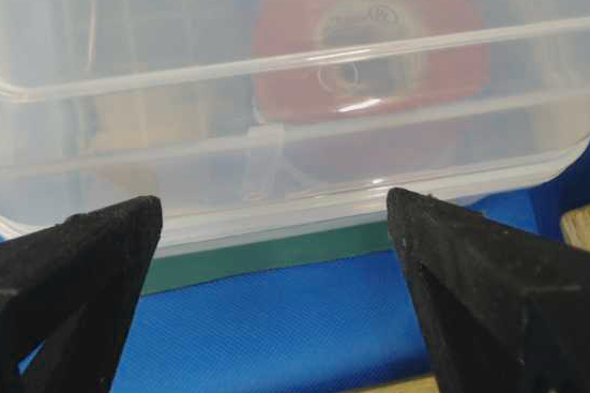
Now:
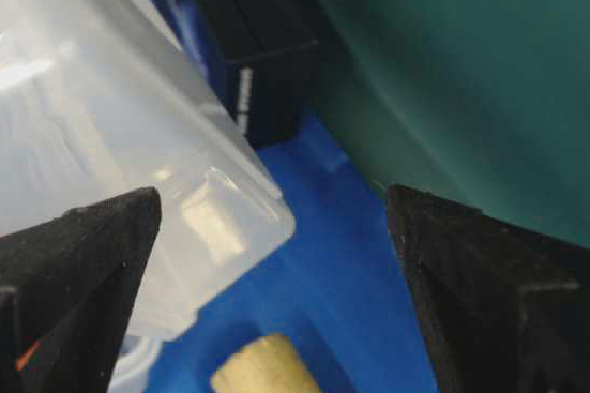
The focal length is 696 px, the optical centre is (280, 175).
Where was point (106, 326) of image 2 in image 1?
on the gripper
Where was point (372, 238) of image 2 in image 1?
out of view
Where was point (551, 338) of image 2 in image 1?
on the gripper
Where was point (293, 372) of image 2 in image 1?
out of view
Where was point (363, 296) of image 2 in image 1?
out of view
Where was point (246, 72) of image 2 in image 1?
out of view
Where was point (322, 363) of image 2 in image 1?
out of view
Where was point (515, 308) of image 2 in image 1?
on the gripper
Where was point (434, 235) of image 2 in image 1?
on the gripper
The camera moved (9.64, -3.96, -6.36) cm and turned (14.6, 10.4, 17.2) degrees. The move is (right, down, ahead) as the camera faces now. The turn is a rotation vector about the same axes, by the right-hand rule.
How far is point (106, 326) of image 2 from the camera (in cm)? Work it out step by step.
In image 1: it moves with the camera, so can't triangulate
Depth ≈ 12.5 cm
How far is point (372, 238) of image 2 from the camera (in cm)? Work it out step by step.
In image 1: out of view, so can't triangulate
Depth ≈ 41.6 cm
